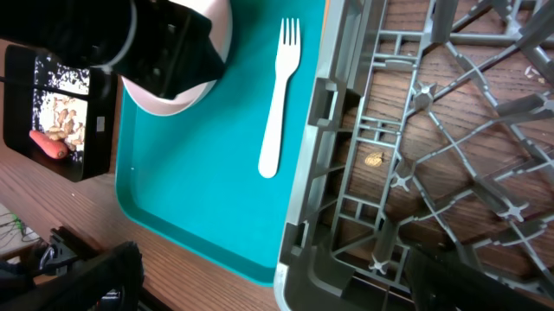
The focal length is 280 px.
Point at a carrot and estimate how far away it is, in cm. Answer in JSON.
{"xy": [54, 148], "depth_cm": 47.8}
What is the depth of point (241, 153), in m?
0.319
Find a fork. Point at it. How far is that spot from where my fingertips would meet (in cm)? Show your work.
Where the fingertips would meet: at (274, 257), depth ≈ 9.5 cm
Fork: at (287, 60), depth ≈ 27.8 cm
Forward = object depth - fingertip depth = 27.8 - 9.5 = 18.3 cm
Right of the fingertips ≈ 1.3 cm
Down from the fingertips ≈ -12.8 cm
Total distance = √(forward² + right² + down²) = √(18.3² + 1.3² + (-12.8)²) = 22.4 cm
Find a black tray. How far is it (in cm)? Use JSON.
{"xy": [78, 171], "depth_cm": 44.7}
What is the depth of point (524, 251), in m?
0.203
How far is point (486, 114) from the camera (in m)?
0.210
